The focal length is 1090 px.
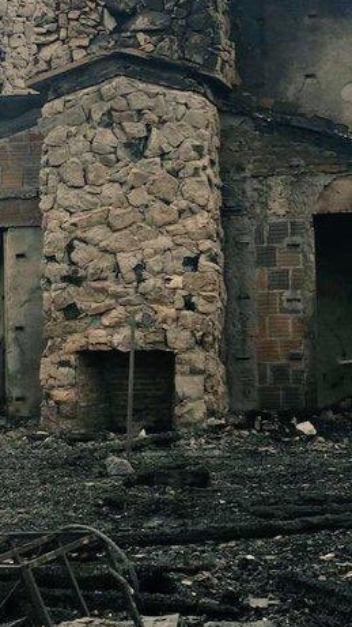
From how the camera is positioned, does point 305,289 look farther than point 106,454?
Yes

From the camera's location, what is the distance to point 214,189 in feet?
48.1

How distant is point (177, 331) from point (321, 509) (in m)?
5.66

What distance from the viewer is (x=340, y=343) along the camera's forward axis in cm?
1811

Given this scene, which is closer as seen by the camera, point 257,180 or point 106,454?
point 106,454

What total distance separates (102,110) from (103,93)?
0.24 m

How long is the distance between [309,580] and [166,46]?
9582mm

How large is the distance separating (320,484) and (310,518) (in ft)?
6.24

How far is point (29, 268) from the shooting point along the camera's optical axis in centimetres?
1611

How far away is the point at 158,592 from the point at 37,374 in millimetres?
9757

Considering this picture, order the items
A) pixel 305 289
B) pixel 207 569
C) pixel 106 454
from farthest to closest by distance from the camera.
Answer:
pixel 305 289 → pixel 106 454 → pixel 207 569

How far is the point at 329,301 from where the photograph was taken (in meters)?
18.2

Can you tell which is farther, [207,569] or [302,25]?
[302,25]

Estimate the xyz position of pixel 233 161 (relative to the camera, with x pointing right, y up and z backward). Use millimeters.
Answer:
(802, 2142, -15209)

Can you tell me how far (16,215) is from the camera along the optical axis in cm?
1617

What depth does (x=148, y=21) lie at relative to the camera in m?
14.6

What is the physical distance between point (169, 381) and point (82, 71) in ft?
14.4

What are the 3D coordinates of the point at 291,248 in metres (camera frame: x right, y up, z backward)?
(1.61, 0.91, -15.08)

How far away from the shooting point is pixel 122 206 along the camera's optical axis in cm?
1435

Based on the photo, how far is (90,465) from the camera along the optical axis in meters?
11.9

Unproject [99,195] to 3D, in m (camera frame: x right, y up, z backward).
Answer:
(-1.01, 1.58, -14.45)

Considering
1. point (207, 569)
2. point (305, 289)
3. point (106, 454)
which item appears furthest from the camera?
point (305, 289)

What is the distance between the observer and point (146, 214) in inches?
563
